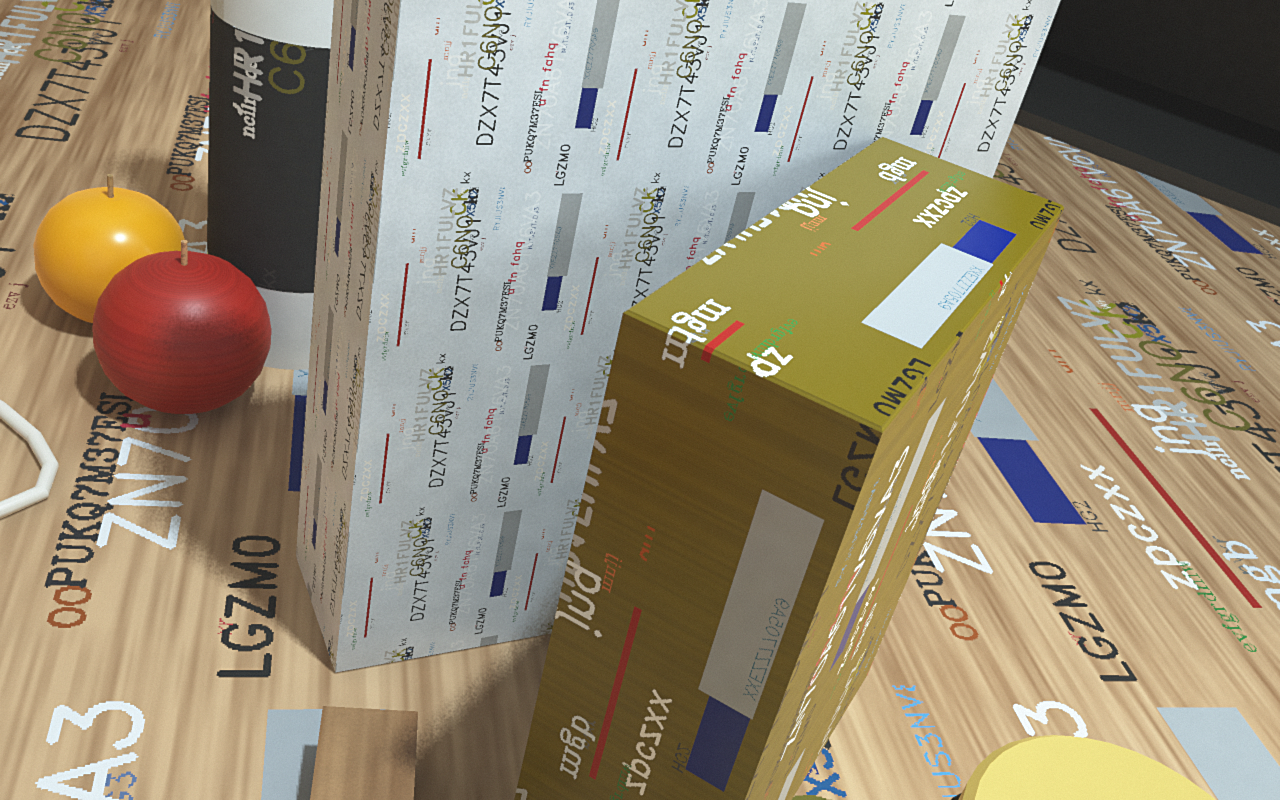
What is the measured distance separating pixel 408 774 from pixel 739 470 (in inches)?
6.53

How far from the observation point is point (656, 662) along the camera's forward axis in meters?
0.30

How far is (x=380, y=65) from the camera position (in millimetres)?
317

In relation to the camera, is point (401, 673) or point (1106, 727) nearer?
point (401, 673)

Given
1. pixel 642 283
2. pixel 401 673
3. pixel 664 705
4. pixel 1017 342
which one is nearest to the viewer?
pixel 664 705

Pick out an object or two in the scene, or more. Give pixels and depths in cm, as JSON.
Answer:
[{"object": "box", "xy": [774, 479], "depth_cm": 25.8}]

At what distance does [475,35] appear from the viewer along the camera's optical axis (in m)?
0.31

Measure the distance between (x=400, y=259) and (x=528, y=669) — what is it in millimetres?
169

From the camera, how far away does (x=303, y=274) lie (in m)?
0.54

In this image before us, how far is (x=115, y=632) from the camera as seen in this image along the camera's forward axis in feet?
1.37

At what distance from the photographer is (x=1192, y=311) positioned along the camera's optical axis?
2.715ft

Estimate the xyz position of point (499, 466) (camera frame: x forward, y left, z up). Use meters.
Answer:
(0.398, 0.045, -0.021)

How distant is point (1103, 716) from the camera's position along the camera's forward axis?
48.0 centimetres

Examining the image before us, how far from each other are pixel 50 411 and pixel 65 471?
0.133 feet

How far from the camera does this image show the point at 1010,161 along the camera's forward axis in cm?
100.9

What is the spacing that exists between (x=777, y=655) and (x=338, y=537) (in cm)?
17.8

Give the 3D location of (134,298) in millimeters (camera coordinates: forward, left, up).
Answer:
(483, 196, 39)

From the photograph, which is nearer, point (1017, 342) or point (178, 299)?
point (178, 299)
